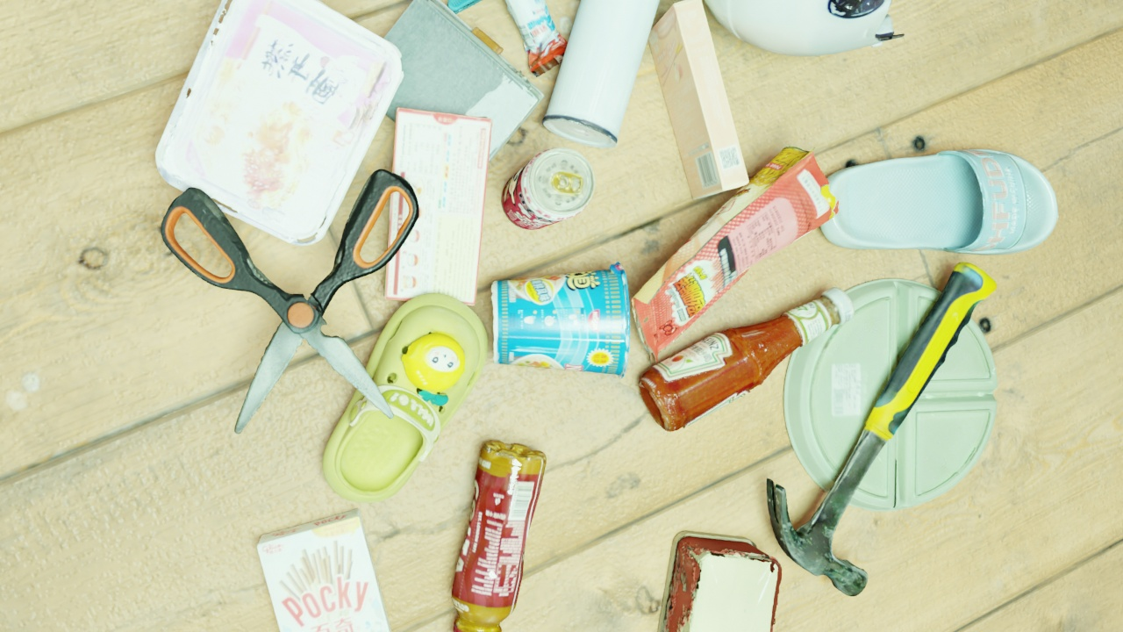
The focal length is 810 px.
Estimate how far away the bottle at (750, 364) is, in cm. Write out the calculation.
Endpoints: (646, 407), (849, 297)
True span ≈ 20.8 cm
Span in pixels = √((849 - 646)² + (407 - 297)²) = 231 px
Distance = focal length × true span / span in pixels = 810 × 20.8 / 231 = 72.9 cm
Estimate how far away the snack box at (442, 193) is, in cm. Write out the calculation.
Endpoints: (444, 113), (431, 292)
True span ≈ 14.9 cm
Span in pixels = √((444 - 431)² + (292 - 113)²) = 179 px
Distance = focal length × true span / span in pixels = 810 × 14.9 / 179 = 67.4 cm
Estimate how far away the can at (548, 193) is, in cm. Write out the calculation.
Endpoints: (503, 189), (594, 188)
True span ≈ 7.3 cm
Span in pixels = √((594 - 503)² + (189 - 188)²) = 91 px
Distance = focal length × true span / span in pixels = 810 × 7.3 / 91 = 65.0 cm
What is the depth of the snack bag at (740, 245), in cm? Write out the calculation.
Endpoints: (636, 324), (823, 172)
True span ≈ 20.9 cm
Span in pixels = √((823 - 636)² + (324 - 172)²) = 241 px
Distance = focal length × true span / span in pixels = 810 × 20.9 / 241 = 70.2 cm
